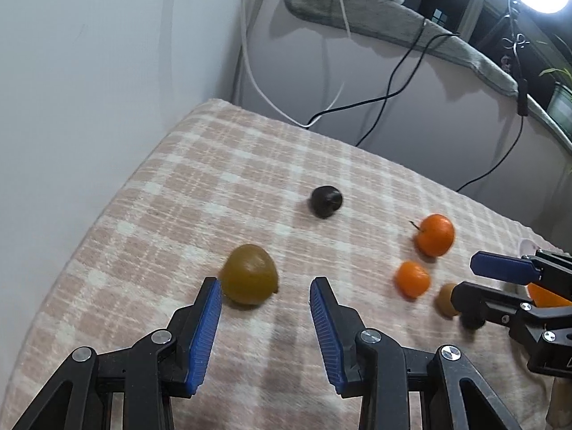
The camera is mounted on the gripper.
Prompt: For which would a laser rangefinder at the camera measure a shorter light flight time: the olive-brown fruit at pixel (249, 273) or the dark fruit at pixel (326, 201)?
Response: The olive-brown fruit.

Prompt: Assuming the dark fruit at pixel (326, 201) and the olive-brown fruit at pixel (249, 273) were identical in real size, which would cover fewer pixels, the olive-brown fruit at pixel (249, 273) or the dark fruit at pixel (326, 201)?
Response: The dark fruit.

